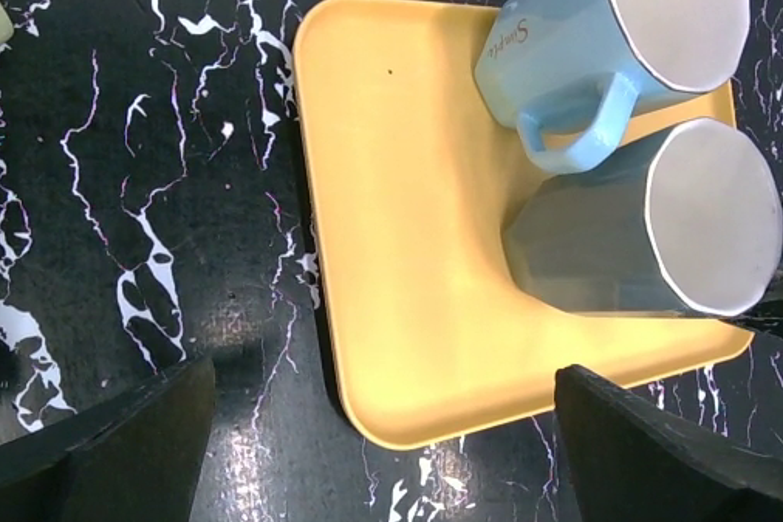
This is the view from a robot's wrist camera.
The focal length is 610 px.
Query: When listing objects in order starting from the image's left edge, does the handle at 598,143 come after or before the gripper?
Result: after
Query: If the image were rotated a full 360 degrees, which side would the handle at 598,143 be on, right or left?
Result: right
